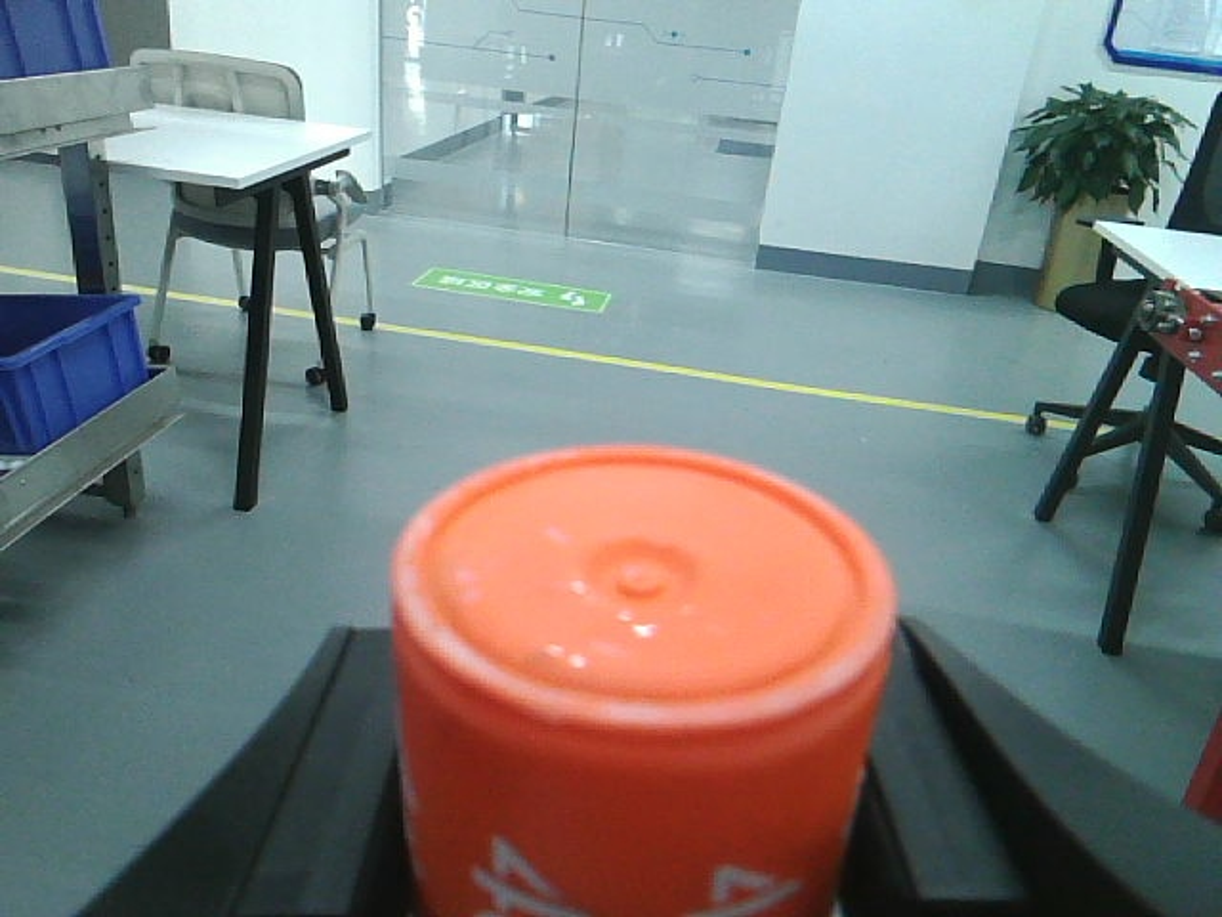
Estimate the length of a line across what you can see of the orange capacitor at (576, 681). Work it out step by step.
Physical size ≈ 4.0 cm
Edges: (396, 681), (884, 681)
Apparent size = 884 - 396 = 488 px
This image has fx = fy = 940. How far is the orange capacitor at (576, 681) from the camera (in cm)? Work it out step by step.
Distance = focal length * physical size / apparent size = 940 * 4.0 / 488 = 7.7 cm
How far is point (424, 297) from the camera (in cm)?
360.7
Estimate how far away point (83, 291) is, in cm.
181.9
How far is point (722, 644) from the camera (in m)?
0.075
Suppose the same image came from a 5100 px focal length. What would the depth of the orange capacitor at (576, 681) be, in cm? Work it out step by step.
Distance = focal length * physical size / apparent size = 5100 * 4.0 / 488 = 41.8 cm
